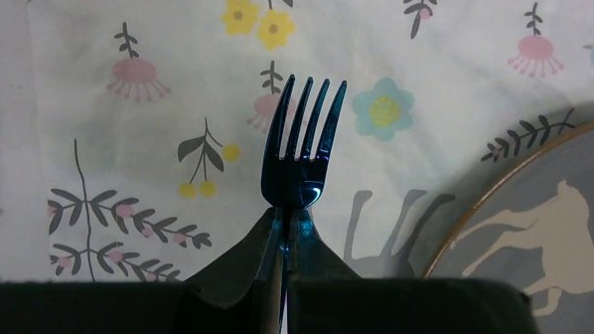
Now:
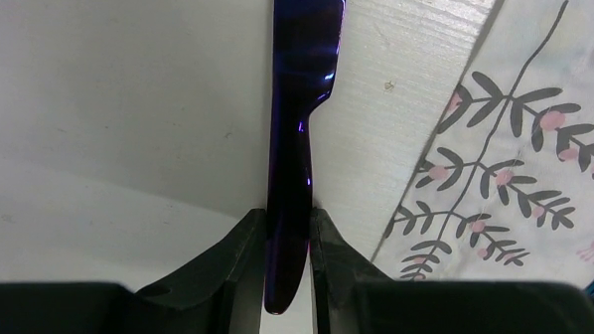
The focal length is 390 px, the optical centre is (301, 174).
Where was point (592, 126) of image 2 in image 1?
[153, 210]
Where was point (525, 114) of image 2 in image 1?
[103, 210]
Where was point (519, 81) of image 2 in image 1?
[85, 189]
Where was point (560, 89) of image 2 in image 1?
[115, 190]
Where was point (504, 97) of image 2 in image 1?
[83, 202]
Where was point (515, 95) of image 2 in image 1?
[88, 199]
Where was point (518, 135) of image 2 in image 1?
[106, 225]
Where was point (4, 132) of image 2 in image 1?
out of view
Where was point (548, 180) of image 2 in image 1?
[147, 252]
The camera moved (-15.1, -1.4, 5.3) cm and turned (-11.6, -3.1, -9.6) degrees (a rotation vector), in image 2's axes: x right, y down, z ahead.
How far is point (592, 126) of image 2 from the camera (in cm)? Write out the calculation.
In image 1: (153, 210)
Lens distortion: small
With the camera's turn undone = (153, 210) rotated by (11.6, 3.1, 9.6) degrees = (178, 108)
Shift in x = 178 - 592 = -414 px
Pixels from centre = 178 - 301 = -123 px
Depth = (focal length × move right - pixels from centre × move ahead) / shift = (390 × (-15.1) - (-123) × 5.3) / (-414) = (-5889 - (-651.9)) / (-414) = -5237.1 / (-414) = 12.7 cm
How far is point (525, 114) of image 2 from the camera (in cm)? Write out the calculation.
In image 1: (103, 210)
Lens distortion: small
With the camera's turn undone = (103, 210) rotated by (11.6, 3.1, 9.6) degrees = (130, 100)
Shift in x = 130 - 525 = -395 px
Pixels from centre = 130 - 301 = -171 px
Depth = (focal length × move right - pixels from centre × move ahead) / shift = (390 × (-15.1) - (-171) × 5.3) / (-395) = (-5889 - (-906.3)) / (-395) = -4982.7 / (-395) = 12.6 cm
